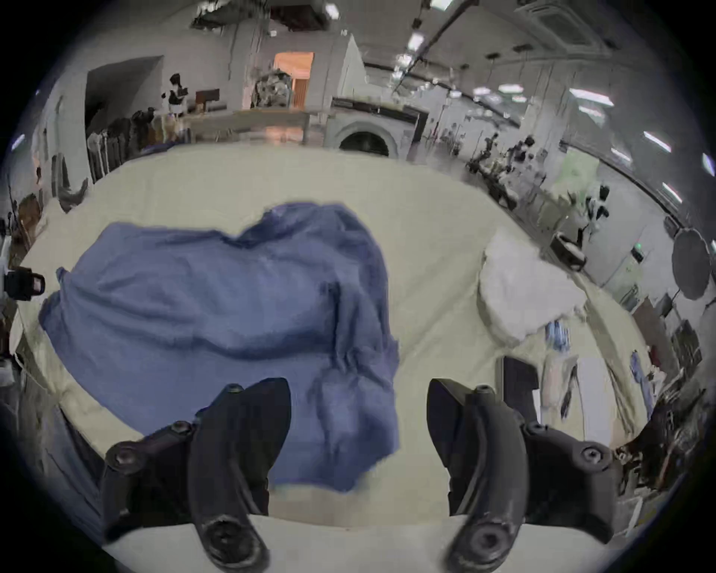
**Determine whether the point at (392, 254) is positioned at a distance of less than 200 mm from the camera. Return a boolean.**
false

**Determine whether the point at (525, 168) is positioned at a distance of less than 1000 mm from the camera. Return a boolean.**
false

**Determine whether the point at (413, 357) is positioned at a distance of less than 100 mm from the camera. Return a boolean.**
false

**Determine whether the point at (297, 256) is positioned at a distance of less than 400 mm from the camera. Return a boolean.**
true

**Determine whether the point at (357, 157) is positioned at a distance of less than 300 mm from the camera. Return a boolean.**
false

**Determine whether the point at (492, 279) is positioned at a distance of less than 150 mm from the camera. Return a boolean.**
false

